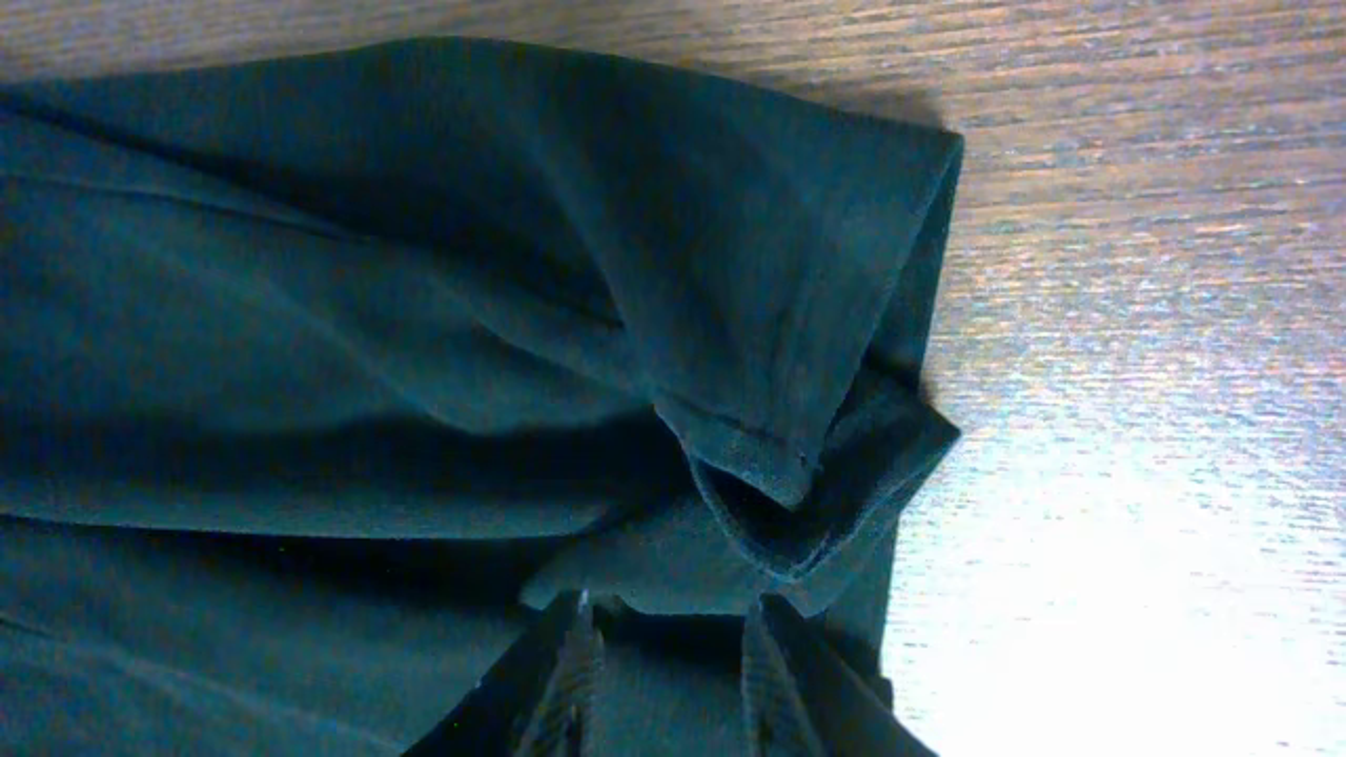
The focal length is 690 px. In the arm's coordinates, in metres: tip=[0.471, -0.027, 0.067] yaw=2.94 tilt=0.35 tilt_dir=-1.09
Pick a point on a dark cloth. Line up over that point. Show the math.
Dark cloth: pixel (470, 301)
Going straight down, the gripper lands at: (726, 493)
Offset right in the image ≈ -0.065 m
Offset up in the image ≈ 0.040 m
Image right, in the arm's axes = (cos(yaw), sin(yaw)) = (cos(2.94), sin(2.94)) = (-0.980, 0.200)
Image up, in the arm's axes = (-sin(yaw), cos(yaw)) = (-0.200, -0.980)
Move = offset right · image right + offset up · image up = -0.065 · (-0.980, 0.200) + 0.040 · (-0.200, -0.980) = (0.056, -0.052) m
New position = tip + move = (0.471, -0.027) + (0.056, -0.052) = (0.527, -0.079) m
Distance to move = √(0.056² + (-0.052)²) = 0.076 m
Already lined up (within 0.02 m)? 0.076 ≥ 0.02, so no
